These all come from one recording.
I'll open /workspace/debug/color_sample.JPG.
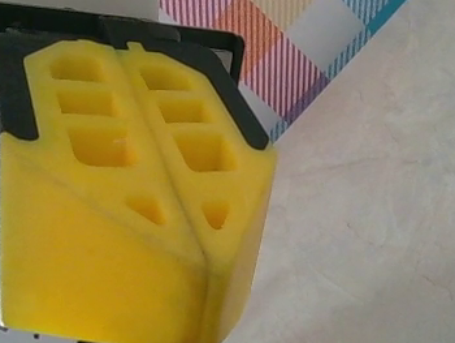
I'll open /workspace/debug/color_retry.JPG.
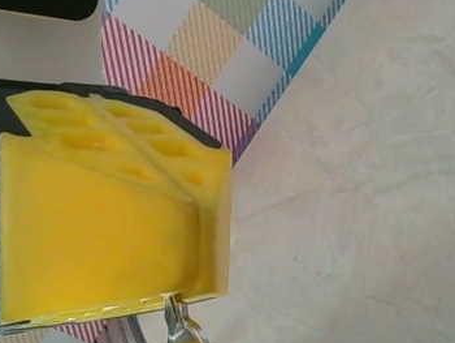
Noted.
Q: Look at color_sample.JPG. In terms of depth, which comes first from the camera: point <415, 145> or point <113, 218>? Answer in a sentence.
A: It's point <113, 218>.
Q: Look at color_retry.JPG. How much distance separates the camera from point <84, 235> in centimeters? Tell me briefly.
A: Somewhere near 8.2 cm.
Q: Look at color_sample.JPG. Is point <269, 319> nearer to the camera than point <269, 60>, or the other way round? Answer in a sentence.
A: Point <269, 319> is nearer the lens.
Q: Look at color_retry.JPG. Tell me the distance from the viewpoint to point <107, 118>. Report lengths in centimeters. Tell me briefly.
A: Roughly 11.2 cm.
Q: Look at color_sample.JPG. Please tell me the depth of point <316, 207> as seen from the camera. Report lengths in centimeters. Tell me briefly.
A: Looks like 56.9 cm.
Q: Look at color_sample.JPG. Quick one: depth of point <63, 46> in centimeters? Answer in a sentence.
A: The camera is 10.0 cm from point <63, 46>.
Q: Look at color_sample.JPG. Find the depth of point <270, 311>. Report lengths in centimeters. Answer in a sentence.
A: I'd say 52.3 cm.
